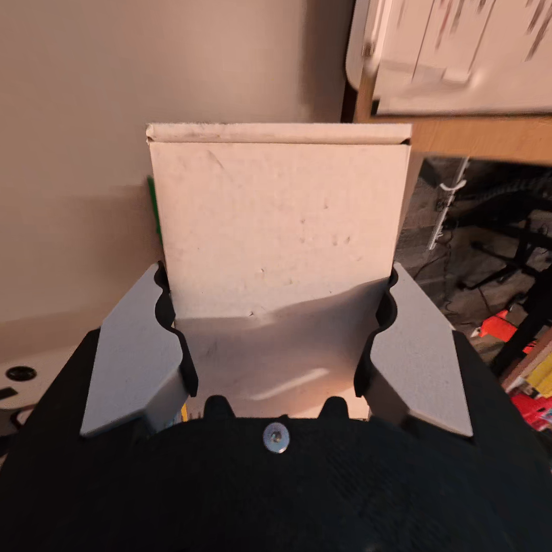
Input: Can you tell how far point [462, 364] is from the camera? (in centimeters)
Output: 6.9 cm
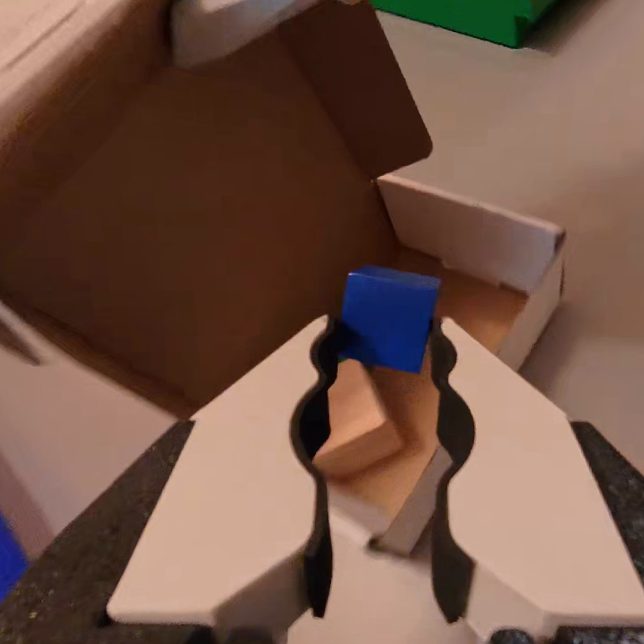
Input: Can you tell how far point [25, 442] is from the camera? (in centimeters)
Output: 34.6 cm
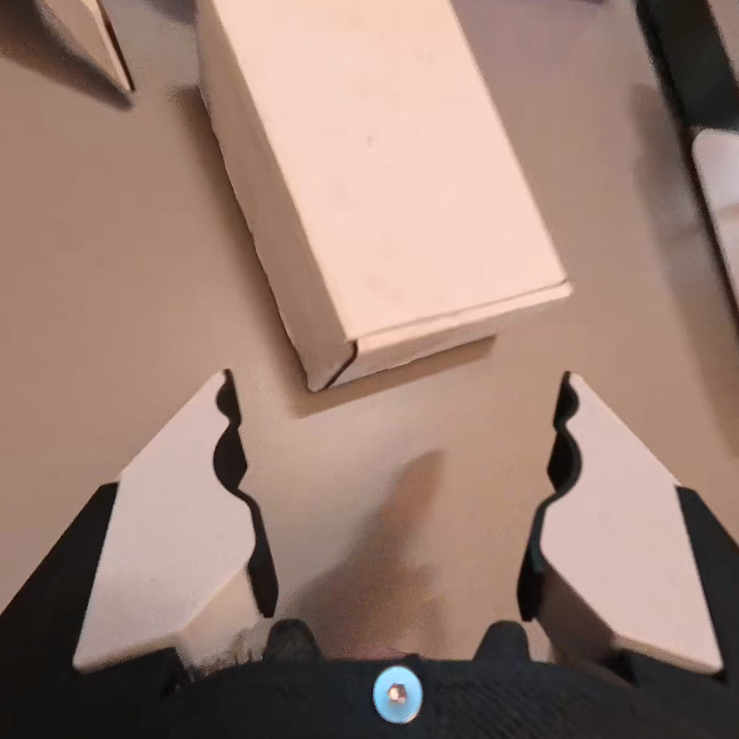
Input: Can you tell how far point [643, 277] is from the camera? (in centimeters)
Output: 27.7 cm
